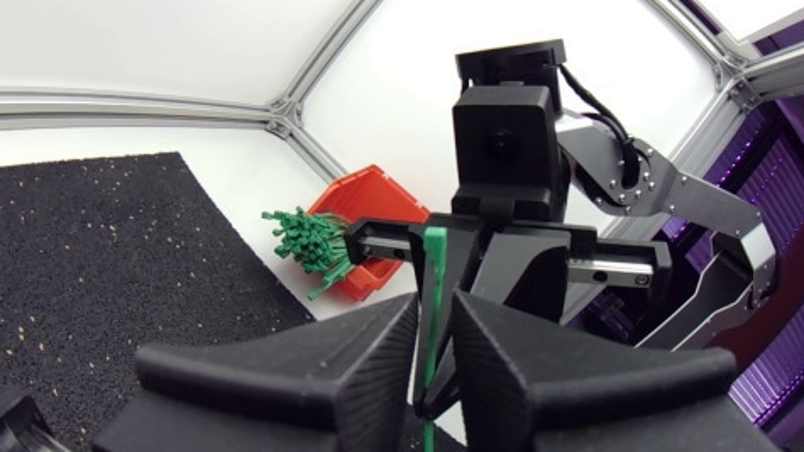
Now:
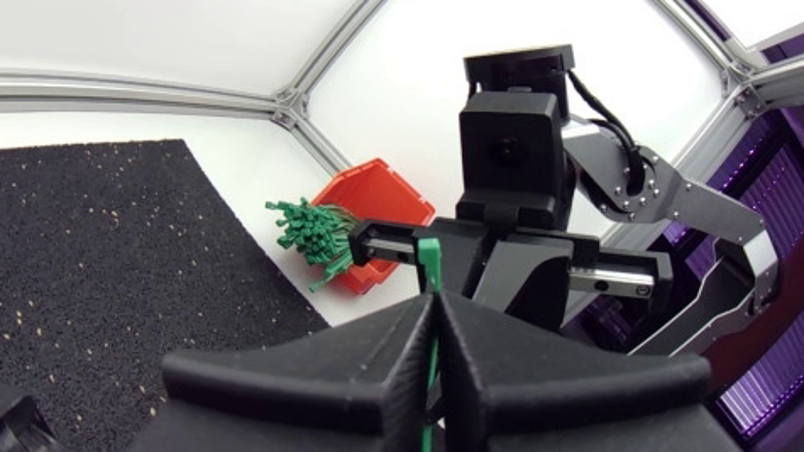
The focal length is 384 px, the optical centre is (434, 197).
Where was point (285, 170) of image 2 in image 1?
[280, 179]
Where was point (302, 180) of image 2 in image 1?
[298, 189]
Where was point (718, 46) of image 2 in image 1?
[710, 40]
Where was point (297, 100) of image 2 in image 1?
[291, 109]
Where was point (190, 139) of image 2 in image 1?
[185, 151]
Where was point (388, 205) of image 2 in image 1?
[384, 210]
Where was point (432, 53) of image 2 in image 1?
[424, 57]
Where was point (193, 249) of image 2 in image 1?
[191, 261]
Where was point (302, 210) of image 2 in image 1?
[298, 219]
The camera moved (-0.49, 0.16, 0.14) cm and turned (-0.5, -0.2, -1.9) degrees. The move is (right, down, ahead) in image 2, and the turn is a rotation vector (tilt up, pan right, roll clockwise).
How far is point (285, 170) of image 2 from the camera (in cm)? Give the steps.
Same point in image 1: (280, 179)
Lens distortion: too large to triangulate
Estimated depth ~ 67.2 cm
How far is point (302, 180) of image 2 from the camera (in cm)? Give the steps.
Same point in image 1: (298, 189)
Lens distortion: small
With the camera's turn undone = (298, 189) rotated by (0.5, 0.2, 1.9) degrees = (300, 181)
Parallax in x = 300 - 302 = -2 px, too small to triangulate
Estimated depth ~ 69.1 cm
